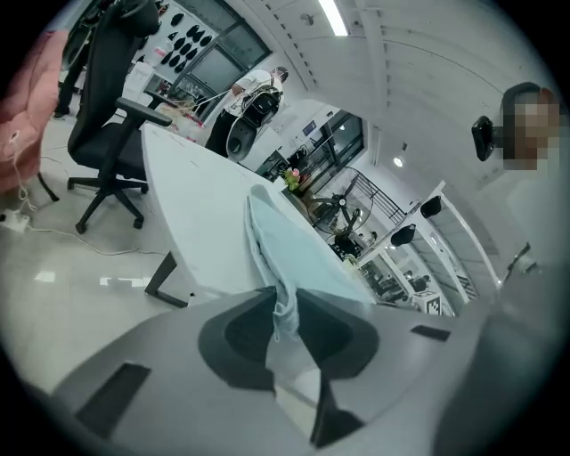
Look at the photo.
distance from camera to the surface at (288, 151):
3.592 meters
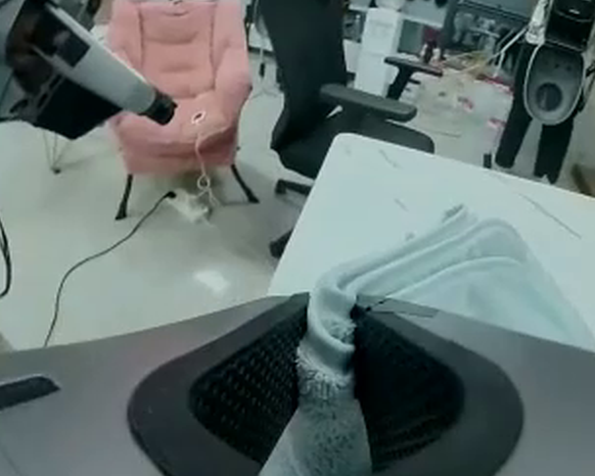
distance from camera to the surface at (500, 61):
2.023 meters
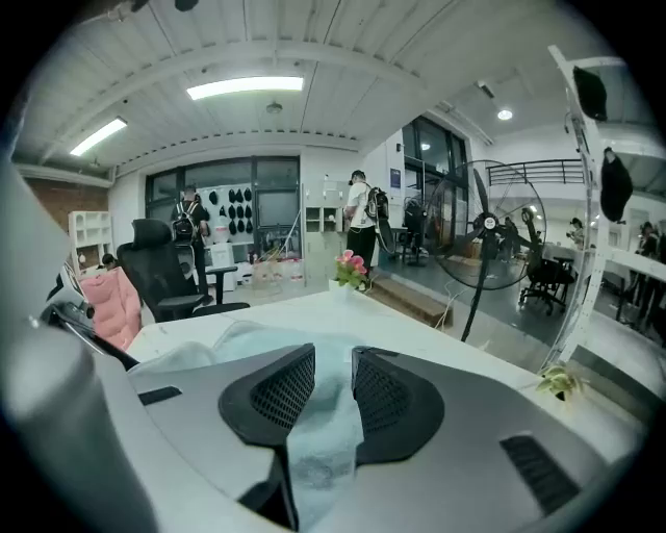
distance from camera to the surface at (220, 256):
2.307 meters
